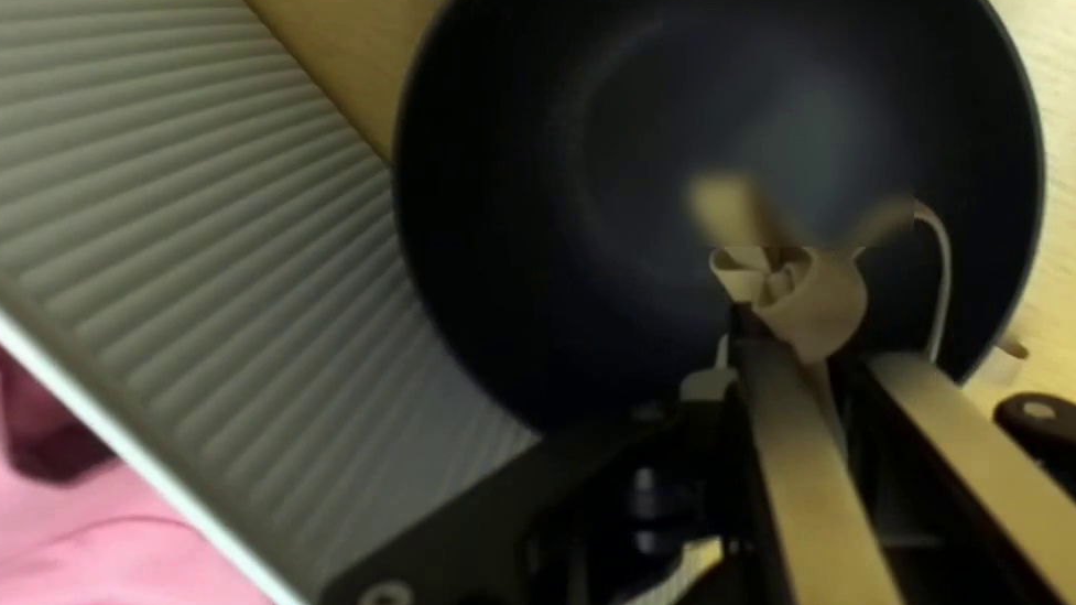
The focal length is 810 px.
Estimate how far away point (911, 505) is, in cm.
11.7
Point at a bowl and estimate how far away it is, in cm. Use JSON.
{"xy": [550, 43], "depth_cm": 25.2}
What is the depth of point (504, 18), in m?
0.226
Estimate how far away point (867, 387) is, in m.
0.132
